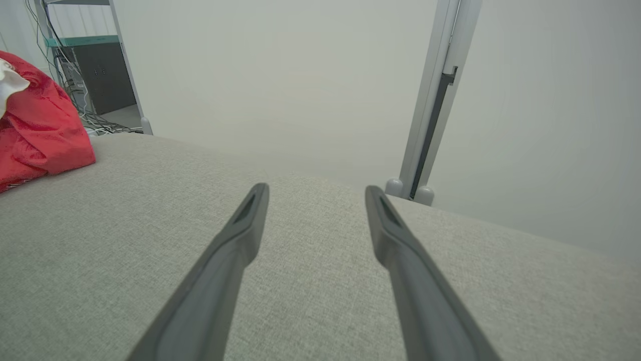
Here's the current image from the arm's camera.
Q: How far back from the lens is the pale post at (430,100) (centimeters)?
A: 48.9 cm, roughly.
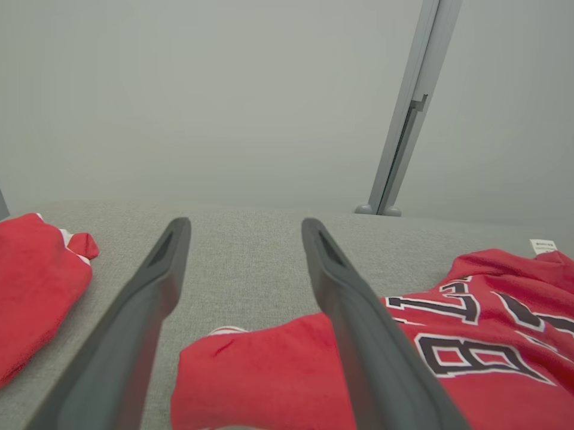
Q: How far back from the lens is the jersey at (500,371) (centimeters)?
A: 17.7 cm, roughly.
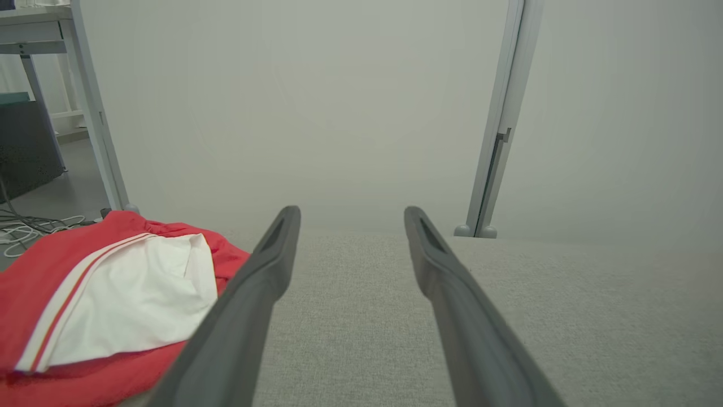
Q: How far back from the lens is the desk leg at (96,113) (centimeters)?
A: 69.6 cm, roughly.
